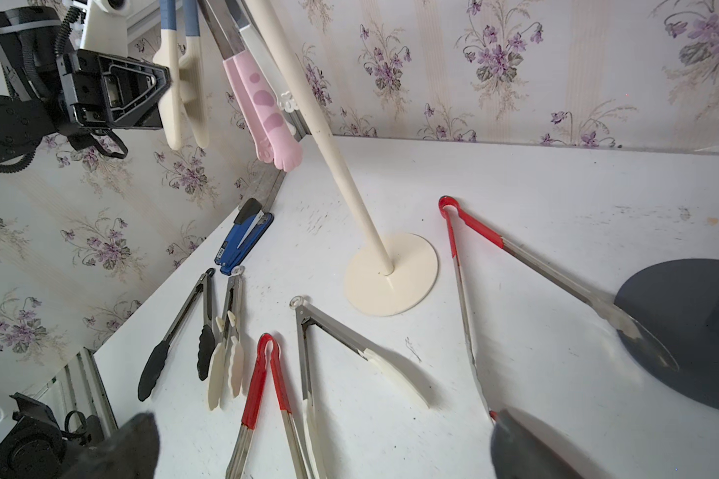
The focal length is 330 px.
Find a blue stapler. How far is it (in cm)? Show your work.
Pixel: (253, 220)
Edges: (219, 264), (262, 207)
Size in the image = √((262 - 219)² + (264 - 207)²) = 71 px
Actual size ≈ 14.0 cm
Depth = focal length · actual size / size in the image = 330 · 14.0 / 71 = 65.1 cm
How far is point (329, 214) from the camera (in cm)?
63.8
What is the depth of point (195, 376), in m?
0.52
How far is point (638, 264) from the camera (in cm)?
35.0
